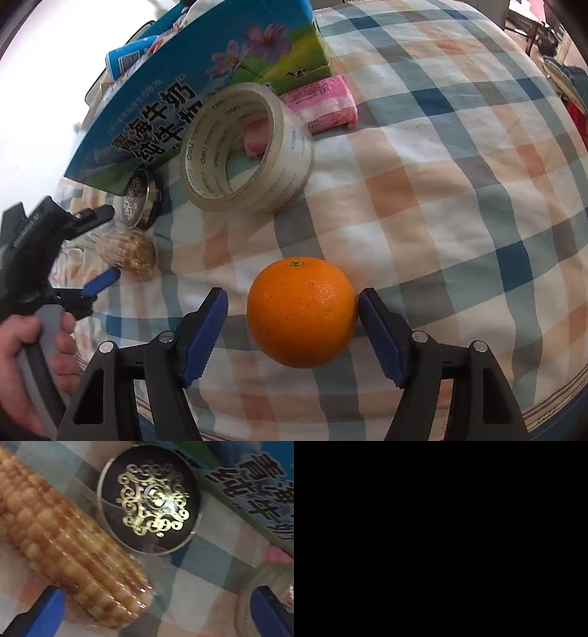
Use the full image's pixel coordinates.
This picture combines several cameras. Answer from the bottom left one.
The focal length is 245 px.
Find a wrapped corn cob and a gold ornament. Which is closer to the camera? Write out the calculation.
Wrapped corn cob: pixel (48, 533), depth ≈ 10.9 cm
Gold ornament: pixel (152, 501), depth ≈ 15.1 cm
Depths: 10.9 < 15.1
Answer: wrapped corn cob
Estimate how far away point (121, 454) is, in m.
0.15
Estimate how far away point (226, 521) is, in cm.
20.0
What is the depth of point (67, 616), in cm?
13.4
